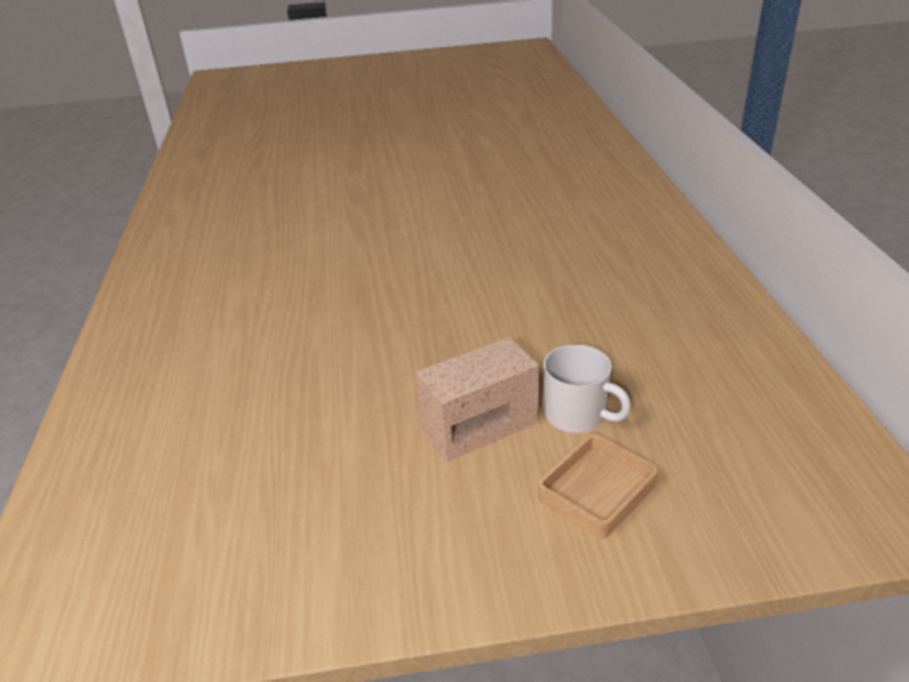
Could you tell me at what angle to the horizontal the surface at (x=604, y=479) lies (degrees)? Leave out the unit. 0
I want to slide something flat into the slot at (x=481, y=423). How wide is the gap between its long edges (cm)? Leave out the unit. 3.0
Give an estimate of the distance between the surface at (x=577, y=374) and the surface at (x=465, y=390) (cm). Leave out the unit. 17.8
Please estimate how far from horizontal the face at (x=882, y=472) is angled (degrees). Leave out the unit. 0
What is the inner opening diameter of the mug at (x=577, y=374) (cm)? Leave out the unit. 7.5
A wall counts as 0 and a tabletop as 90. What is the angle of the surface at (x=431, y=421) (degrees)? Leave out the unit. 0
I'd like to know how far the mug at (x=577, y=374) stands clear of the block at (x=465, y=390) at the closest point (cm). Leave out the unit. 1.2
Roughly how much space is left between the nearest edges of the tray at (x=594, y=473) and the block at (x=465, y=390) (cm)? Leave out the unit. 7.2
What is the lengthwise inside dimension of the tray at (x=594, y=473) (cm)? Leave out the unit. 9.8
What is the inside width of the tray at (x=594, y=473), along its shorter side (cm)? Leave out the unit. 8.1
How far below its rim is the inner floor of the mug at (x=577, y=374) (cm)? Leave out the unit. 7.2
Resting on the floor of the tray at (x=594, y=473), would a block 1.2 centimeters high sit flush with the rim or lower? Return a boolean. True
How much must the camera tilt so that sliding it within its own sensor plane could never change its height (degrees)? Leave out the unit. 54
